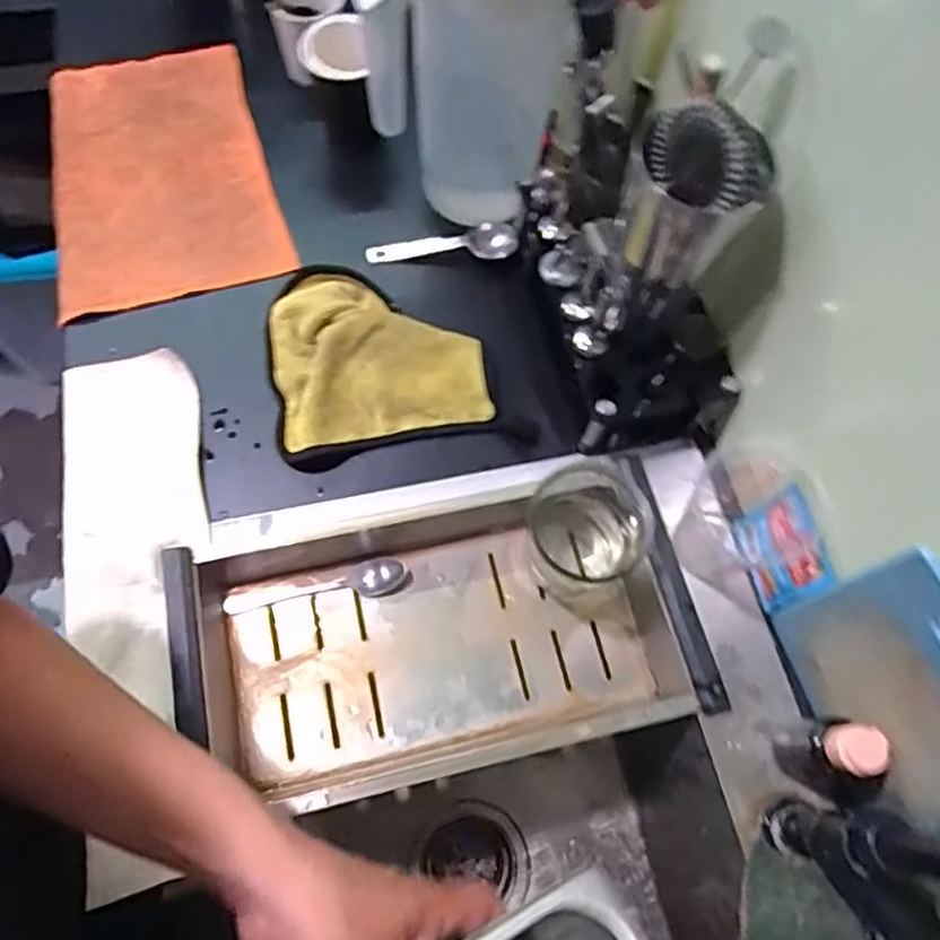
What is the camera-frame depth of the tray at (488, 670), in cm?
54.1
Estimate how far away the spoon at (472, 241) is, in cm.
65.2
